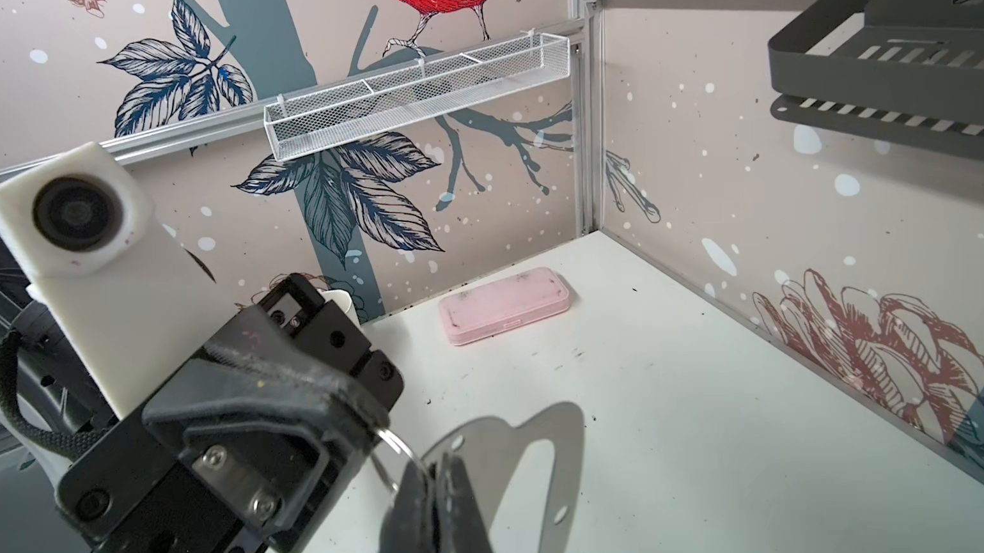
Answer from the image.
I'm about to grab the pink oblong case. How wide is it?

0.086 meters.

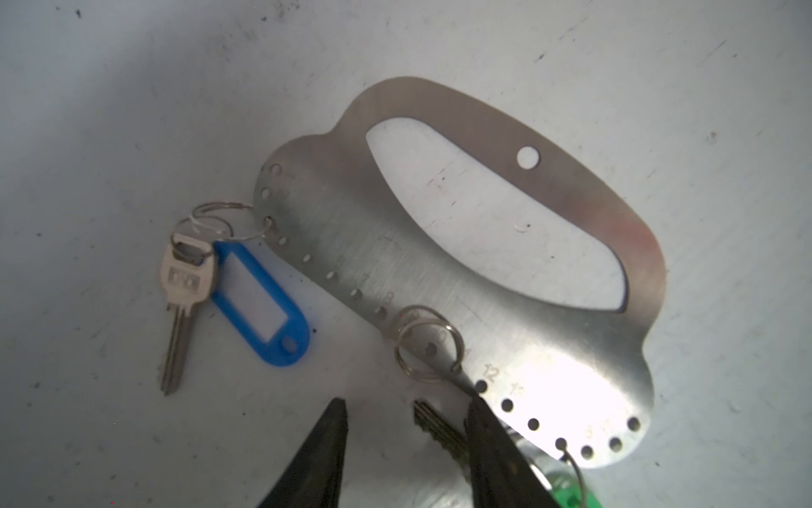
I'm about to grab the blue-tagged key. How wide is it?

0.021 meters.

